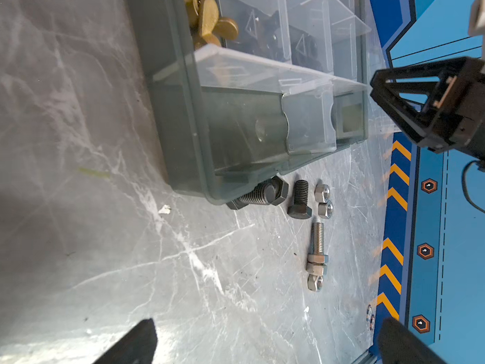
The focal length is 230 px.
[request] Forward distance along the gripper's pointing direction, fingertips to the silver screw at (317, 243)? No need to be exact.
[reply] 19 cm from the fingertips.
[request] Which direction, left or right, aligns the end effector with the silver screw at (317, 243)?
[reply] I'm going with right.
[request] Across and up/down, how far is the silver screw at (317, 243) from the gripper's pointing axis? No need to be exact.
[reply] It's 7 cm right and 10 cm down in the gripper's frame.
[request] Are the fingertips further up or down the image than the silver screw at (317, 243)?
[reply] In the image, the fingertips appear further down.
